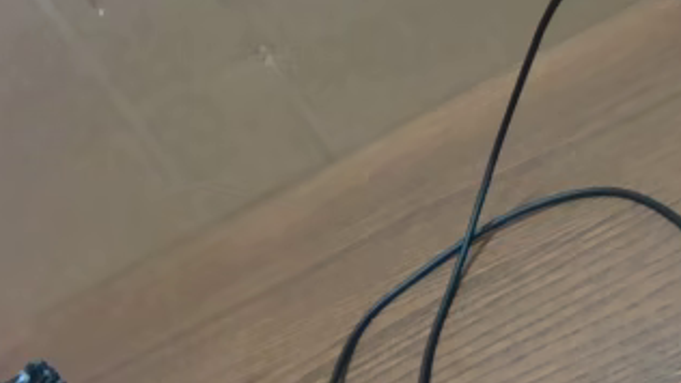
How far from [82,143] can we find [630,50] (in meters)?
0.497

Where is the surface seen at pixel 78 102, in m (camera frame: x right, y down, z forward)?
(-0.235, -0.083, 0.668)

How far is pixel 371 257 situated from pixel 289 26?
232 mm

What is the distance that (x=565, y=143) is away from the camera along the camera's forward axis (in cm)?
46.0

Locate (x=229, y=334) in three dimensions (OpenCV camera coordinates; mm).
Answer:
(-77, 102, 524)

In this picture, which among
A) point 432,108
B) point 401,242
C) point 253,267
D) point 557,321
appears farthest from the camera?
point 432,108

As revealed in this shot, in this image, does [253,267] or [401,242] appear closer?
[401,242]

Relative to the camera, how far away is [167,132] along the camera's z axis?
67.4cm

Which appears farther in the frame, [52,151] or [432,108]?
[52,151]

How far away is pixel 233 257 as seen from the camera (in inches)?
24.50

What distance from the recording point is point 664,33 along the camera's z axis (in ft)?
1.621

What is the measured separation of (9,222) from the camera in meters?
0.741

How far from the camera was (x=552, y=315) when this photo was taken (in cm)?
34.8

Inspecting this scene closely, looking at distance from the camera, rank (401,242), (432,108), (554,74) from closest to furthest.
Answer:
(401,242), (554,74), (432,108)

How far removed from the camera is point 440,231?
1.535 feet

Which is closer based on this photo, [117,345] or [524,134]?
[524,134]

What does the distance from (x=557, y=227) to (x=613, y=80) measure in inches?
6.02

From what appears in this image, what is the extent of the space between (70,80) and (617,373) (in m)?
0.540

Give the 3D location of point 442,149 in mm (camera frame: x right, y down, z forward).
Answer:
(83, -34, 555)

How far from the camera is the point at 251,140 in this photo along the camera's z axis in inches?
26.34

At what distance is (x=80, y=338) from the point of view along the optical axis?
2.214 feet

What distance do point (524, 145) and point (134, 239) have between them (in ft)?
1.397

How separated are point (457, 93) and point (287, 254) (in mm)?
209
